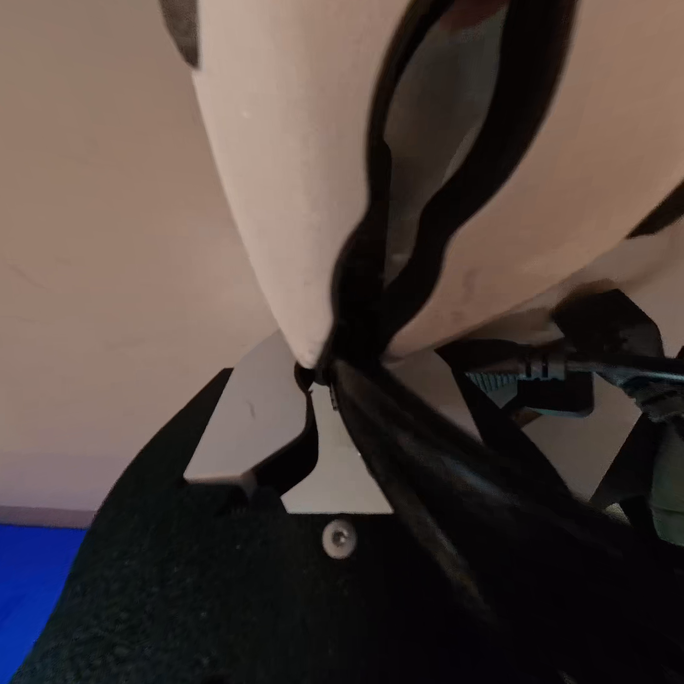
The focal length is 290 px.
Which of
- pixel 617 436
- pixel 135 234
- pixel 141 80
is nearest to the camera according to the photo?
pixel 141 80

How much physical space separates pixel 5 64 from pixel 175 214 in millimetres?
84

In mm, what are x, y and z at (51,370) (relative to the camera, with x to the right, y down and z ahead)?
(-192, 19, 189)

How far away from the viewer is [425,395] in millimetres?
84

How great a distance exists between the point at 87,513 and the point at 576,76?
37.3 centimetres

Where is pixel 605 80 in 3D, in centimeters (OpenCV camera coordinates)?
(2.9, -2.9, 3.2)

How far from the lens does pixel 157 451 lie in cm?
6.8

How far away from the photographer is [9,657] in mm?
174

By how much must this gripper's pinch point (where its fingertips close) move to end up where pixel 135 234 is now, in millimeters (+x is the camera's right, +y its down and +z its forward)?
(-110, -47, 10)

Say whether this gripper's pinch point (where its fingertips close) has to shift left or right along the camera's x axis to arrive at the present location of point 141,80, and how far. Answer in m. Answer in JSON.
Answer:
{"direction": "left", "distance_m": 0.088}

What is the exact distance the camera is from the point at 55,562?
227 mm

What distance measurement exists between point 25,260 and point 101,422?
0.114 meters

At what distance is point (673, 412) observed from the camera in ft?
0.393

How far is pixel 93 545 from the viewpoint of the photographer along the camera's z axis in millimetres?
52

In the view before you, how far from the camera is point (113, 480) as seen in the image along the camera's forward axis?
231 mm

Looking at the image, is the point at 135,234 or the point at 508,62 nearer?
the point at 508,62

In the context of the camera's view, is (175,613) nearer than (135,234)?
Yes

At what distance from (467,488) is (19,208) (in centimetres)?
23.3

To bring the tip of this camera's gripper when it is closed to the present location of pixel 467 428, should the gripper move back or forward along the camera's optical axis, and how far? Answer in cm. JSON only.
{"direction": "back", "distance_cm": 7.0}

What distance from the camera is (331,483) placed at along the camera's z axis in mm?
229

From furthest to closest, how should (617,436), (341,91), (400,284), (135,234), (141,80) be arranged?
(617,436) → (135,234) → (141,80) → (400,284) → (341,91)

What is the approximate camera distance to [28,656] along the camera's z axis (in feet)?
0.133

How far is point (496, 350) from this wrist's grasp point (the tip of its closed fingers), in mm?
82

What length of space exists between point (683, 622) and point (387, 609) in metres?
0.046

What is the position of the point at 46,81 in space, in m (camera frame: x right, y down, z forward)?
(-0.131, -0.115, 0.127)

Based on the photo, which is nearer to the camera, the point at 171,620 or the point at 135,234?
the point at 171,620

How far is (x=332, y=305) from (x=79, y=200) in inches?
6.91
